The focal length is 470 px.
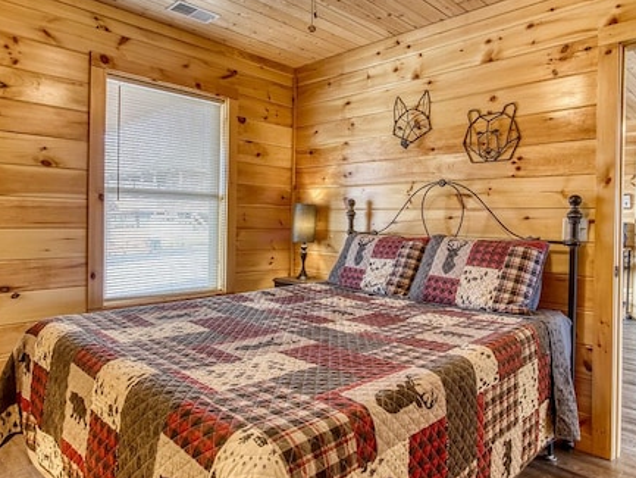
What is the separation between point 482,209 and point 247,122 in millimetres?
2021

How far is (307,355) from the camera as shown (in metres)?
1.63

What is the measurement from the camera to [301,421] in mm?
1116

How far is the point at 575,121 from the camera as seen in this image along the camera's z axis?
2465 mm

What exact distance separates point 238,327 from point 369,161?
6.56 feet

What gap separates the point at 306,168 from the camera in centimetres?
413

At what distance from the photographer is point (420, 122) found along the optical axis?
323cm

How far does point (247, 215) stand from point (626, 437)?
117 inches

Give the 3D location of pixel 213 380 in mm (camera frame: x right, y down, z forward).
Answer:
(-292, 399, 1383)

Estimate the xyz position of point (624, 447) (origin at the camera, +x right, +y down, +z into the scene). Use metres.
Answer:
(1.64, 1.11, 2.44)

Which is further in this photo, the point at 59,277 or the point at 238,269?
the point at 238,269

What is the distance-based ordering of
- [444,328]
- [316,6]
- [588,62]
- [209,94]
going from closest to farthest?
[444,328], [588,62], [316,6], [209,94]

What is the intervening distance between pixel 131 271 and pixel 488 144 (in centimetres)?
251

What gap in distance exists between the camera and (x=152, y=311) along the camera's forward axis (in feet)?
7.56

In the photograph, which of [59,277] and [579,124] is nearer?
[579,124]

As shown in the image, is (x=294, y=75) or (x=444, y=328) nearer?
(x=444, y=328)

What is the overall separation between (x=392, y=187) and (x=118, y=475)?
2.56m

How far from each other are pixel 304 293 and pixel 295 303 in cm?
31

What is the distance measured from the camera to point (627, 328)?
5.14 meters

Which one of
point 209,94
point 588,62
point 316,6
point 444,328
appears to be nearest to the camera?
point 444,328

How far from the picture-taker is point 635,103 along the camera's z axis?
188 inches

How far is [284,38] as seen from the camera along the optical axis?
354cm

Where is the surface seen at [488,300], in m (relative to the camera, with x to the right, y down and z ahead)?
(0.86, 0.31, 2.34)
